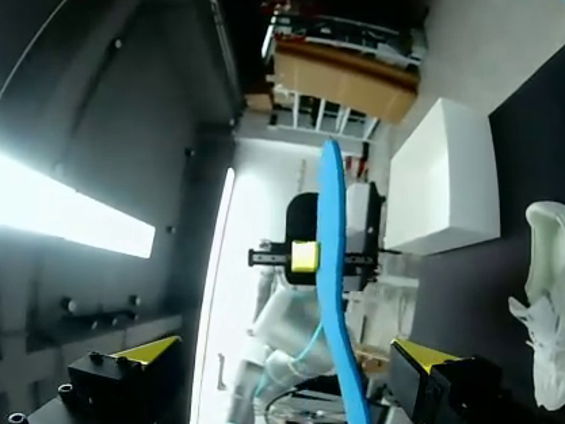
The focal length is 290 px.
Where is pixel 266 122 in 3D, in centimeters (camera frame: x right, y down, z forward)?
(-30.8, -169.8, 525.7)

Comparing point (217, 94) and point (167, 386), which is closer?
point (167, 386)

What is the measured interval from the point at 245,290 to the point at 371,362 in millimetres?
2635

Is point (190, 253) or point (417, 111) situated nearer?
point (417, 111)

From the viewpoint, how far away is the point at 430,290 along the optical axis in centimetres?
74.3

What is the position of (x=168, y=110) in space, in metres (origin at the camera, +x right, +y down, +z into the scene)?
(-1.699, -1.560, 3.903)

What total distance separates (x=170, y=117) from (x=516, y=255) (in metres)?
4.47

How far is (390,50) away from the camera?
283.7 centimetres

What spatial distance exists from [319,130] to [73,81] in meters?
4.10

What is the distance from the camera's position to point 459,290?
0.58 meters

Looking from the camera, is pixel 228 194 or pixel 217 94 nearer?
pixel 217 94

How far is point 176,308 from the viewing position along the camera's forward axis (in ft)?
15.25

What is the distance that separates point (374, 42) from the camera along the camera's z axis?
2.85 meters

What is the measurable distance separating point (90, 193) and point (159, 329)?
2.36 meters

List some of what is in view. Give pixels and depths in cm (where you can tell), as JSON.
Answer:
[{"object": "shoe", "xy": [564, 302]}, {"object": "insole", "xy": [335, 289], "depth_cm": 18.3}]

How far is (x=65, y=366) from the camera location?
1743 mm

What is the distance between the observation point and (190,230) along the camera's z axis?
4918mm

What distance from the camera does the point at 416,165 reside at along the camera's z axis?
26.63 inches
